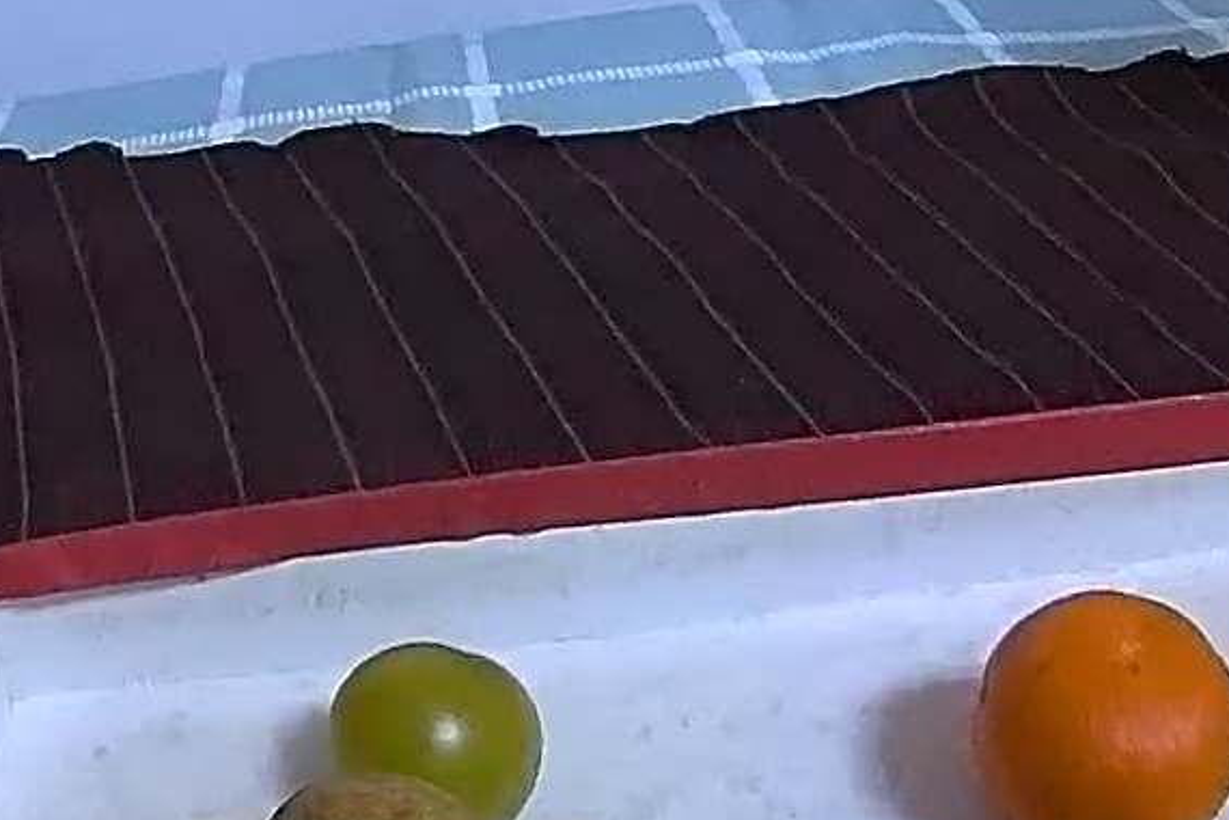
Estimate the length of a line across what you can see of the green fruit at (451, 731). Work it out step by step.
Physical size ≈ 3.3 cm
Edge pixels: (336, 686), (539, 765)
Apparent size = √((539 − 336)² + (765 − 686)²) = 218 px
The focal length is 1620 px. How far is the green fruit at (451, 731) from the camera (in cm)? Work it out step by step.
Distance = focal length × physical size / apparent size = 1620 × 3.3 / 218 = 24.5 cm
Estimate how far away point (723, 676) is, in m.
0.28
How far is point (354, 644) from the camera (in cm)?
28.6
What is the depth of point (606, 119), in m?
0.49
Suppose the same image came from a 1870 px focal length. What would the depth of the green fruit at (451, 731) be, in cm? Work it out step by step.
Distance = focal length × physical size / apparent size = 1870 × 3.3 / 218 = 28.3 cm
